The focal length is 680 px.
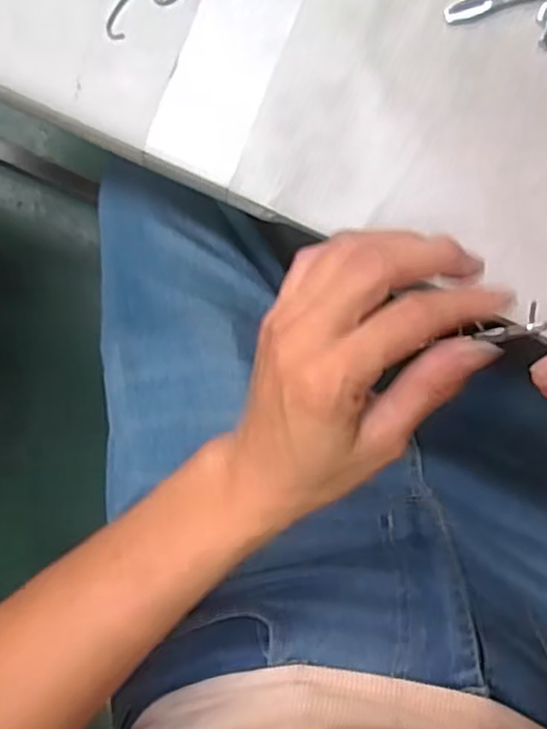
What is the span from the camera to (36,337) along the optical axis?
3.856 ft

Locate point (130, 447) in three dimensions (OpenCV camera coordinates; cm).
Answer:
(-9.0, 5.3, 43.8)

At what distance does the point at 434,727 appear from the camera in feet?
0.990

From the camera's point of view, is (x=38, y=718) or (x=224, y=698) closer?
(x=38, y=718)

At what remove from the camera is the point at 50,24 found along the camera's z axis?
0.347m

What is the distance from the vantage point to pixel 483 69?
1.116 ft

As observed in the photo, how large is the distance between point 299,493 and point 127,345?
222 millimetres

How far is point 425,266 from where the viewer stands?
0.240 meters

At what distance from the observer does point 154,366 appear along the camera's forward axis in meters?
0.441

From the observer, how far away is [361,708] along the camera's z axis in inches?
12.07

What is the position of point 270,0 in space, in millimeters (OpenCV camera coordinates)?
(-1, -180, 344)

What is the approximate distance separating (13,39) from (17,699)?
0.988 ft

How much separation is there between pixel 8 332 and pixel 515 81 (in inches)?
38.99

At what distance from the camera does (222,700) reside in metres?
0.325

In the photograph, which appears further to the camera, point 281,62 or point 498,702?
point 281,62

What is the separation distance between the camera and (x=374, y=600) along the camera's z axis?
0.342 meters

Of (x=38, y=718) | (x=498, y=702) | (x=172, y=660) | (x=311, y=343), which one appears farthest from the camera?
(x=172, y=660)

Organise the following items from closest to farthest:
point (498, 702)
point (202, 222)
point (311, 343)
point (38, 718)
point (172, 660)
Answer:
1. point (311, 343)
2. point (38, 718)
3. point (498, 702)
4. point (172, 660)
5. point (202, 222)

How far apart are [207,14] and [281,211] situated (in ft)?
0.336

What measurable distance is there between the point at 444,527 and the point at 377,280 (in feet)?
0.675

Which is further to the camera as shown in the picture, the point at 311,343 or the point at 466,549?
the point at 466,549

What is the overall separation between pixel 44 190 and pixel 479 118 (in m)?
0.941

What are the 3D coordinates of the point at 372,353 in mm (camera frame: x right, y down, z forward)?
(35, -4, 237)
